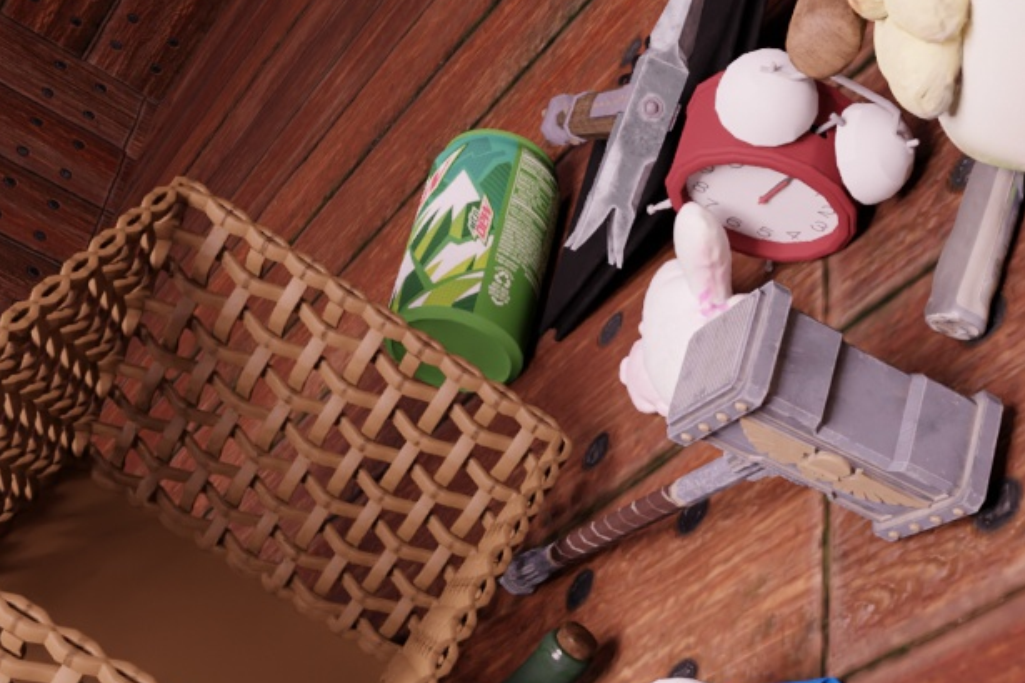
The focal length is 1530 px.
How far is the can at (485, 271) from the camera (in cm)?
91.2
